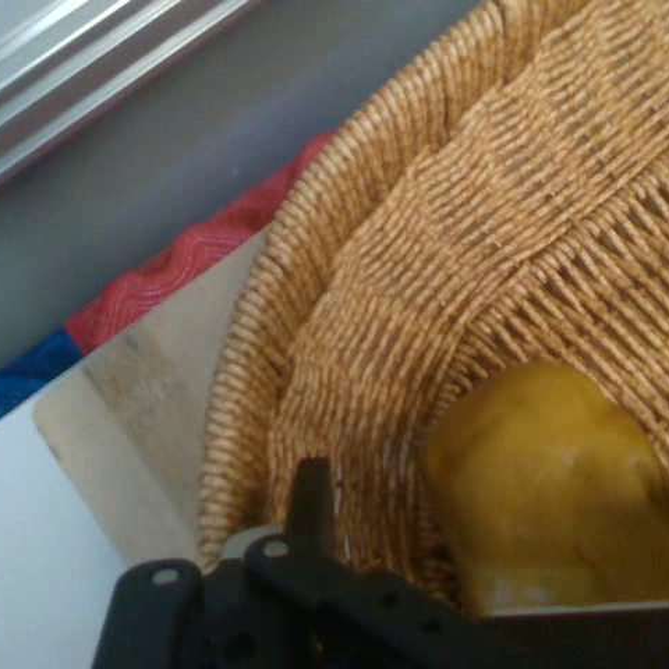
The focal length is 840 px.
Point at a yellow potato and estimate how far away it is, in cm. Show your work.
Position in the image: (558, 473)
Edges: (457, 571), (664, 464)
Span in pixels = √((664 - 457)² + (571 - 464)²) = 233 px
Real span ≈ 5.3 cm
Depth = focal length × real span / span in pixels = 840 × 5.3 / 233 = 19.1 cm
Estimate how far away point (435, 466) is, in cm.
20.4
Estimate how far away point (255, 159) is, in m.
0.55
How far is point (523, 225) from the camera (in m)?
0.24
